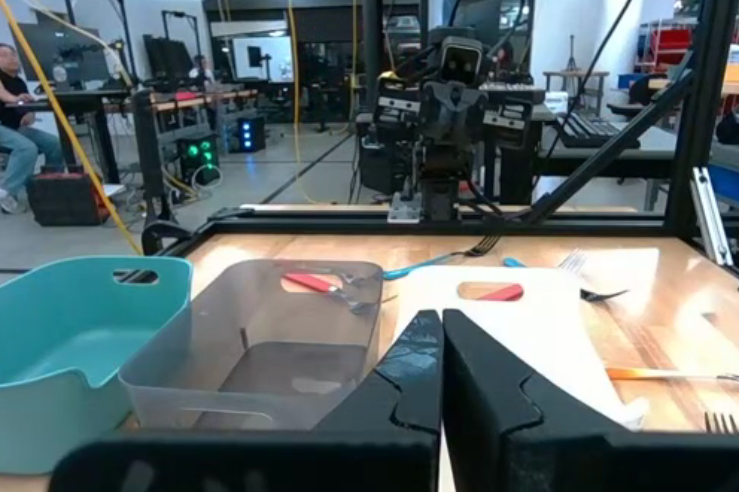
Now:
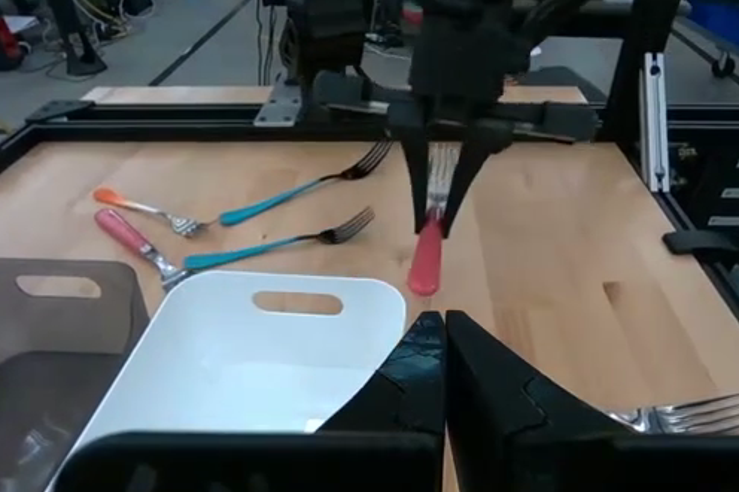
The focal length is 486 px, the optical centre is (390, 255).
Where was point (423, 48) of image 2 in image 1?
moved
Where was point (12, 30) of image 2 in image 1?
[106, 194]
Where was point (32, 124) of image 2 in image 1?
[212, 220]
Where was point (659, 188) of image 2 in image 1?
[724, 262]
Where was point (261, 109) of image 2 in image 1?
[389, 213]
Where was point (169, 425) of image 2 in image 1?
hidden
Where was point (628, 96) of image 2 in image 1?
[683, 201]
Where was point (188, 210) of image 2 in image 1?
hidden
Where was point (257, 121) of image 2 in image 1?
[389, 219]
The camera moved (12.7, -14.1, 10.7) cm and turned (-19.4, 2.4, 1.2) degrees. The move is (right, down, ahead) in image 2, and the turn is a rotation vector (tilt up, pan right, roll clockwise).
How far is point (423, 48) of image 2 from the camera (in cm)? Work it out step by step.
In image 1: it moved, so can't triangulate
Depth by eye ≈ 27.7 cm
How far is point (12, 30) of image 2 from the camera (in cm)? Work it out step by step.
In image 1: (106, 194)
Lens distortion: small
With the camera's turn undone = (106, 194) rotated by (19.4, -2.4, -1.2) degrees = (42, 15)
Shift in x = 42 - 12 = 30 px
Pixels from centre = 42 - 390 = -348 px
Depth = (focal length × move right - pixels from centre × move ahead) / shift = (486 × 12.7 - (-348) × 10.7) / 30 = (6172.2 - (-3723.6)) / 30 = 9895.8 / 30 = 329.9 cm
